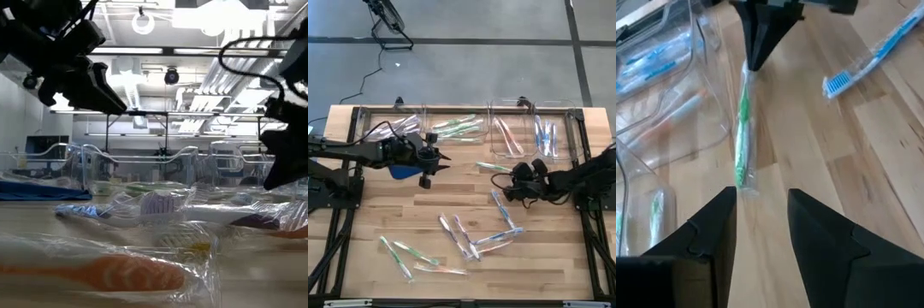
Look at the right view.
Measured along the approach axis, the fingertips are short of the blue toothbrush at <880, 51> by 0.214 m.
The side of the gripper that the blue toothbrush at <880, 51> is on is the right.
